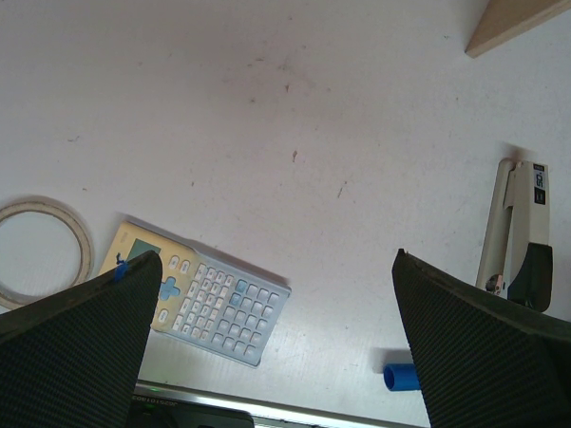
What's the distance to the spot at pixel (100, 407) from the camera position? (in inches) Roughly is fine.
4 in

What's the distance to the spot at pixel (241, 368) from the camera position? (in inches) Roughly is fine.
14 in

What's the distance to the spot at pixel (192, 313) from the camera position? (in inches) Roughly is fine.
13 in

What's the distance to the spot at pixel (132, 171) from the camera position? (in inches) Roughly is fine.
13 in

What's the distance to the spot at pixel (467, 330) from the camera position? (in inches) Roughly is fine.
4 in

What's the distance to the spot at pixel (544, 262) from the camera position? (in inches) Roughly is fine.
14 in

